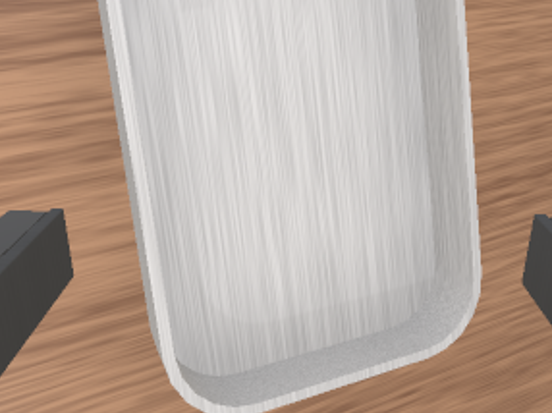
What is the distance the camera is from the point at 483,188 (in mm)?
242

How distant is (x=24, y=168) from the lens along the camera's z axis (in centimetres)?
17.6

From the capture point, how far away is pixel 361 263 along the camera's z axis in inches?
8.73

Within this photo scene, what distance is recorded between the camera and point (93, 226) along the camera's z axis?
0.186 m

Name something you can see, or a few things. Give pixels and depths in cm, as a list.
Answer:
- tray (286,91): 20.0 cm

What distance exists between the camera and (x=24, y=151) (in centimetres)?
17.5

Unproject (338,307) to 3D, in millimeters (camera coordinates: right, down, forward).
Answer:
(25, 40, 221)

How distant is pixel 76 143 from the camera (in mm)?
180

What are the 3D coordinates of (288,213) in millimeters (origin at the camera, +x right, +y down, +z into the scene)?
(5, 2, 207)

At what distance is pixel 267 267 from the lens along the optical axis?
20.7 cm

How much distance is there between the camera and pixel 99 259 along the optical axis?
0.617 ft
